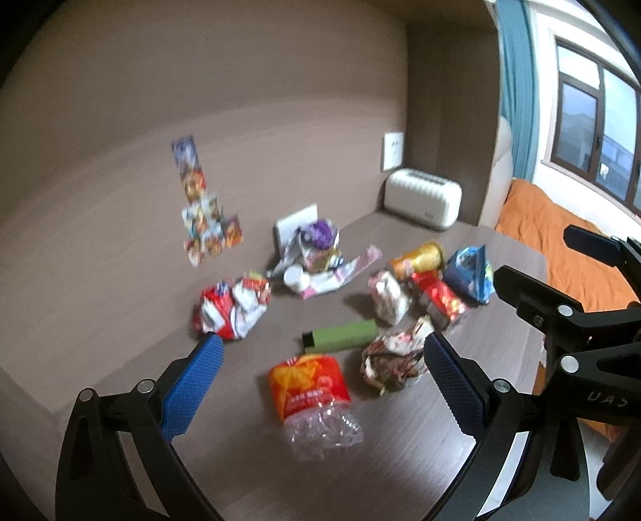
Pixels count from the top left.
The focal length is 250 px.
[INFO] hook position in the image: No hook in view.
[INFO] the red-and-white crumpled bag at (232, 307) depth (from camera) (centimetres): 28.0
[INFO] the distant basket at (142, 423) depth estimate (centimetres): Not found.
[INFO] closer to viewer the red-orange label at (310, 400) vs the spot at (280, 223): red-orange label at (310, 400)
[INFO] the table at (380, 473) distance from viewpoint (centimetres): 18.7
